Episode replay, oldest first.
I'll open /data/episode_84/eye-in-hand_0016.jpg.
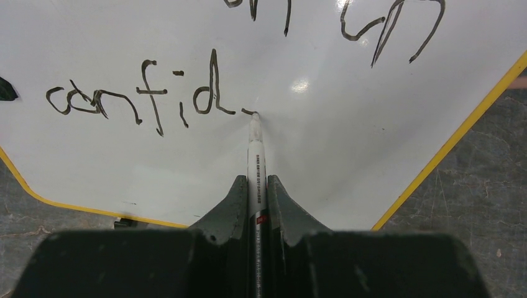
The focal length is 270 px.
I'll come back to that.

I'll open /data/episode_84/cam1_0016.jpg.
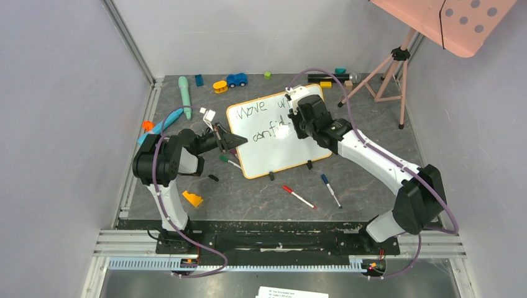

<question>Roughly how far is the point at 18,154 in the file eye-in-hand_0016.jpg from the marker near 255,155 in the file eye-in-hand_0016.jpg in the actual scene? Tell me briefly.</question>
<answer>About 22.2 cm apart.</answer>
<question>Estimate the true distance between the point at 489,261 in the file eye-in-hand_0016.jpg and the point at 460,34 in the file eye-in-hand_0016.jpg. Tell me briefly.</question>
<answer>35.1 cm</answer>
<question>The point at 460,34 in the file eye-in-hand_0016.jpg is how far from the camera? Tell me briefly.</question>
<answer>13.4 cm.</answer>
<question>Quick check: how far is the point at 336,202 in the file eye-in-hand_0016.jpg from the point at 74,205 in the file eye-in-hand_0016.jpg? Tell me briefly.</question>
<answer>26.3 cm or so.</answer>
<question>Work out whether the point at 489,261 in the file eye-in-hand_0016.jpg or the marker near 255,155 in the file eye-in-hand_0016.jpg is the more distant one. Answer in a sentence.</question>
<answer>I'd go with the point at 489,261 in the file eye-in-hand_0016.jpg.</answer>
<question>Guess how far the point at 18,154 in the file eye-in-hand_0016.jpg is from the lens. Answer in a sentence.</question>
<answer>Its depth is about 22.9 cm.</answer>
